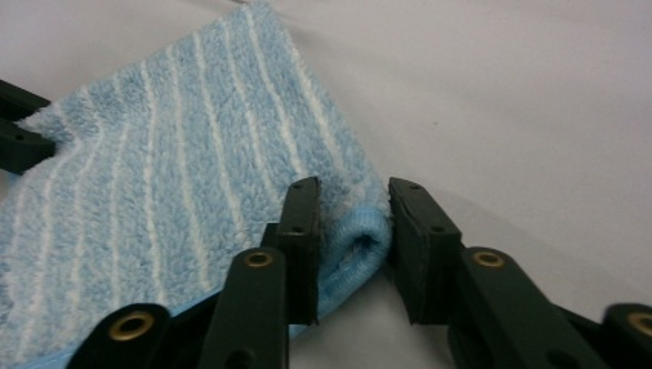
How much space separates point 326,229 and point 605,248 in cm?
8.0

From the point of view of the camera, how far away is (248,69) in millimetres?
148

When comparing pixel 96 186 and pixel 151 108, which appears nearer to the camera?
pixel 96 186

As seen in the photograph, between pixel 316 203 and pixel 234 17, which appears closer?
pixel 316 203

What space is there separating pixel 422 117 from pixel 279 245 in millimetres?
90

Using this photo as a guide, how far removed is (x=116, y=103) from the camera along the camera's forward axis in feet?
0.522

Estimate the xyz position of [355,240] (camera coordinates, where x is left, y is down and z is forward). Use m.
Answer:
(-0.008, 0.015, 0.088)

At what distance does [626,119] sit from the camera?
113 millimetres

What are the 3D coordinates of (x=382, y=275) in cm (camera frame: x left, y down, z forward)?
(-1.6, 2.6, 9.6)

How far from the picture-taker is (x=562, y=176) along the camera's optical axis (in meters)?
0.108

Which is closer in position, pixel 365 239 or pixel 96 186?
pixel 365 239

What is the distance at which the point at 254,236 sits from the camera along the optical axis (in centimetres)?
9.7

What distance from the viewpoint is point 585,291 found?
0.090 meters

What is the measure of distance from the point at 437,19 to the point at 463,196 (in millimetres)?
100

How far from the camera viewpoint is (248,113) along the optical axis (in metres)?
0.132

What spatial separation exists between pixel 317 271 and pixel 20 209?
143 millimetres

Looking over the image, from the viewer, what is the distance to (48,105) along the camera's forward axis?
16.4cm
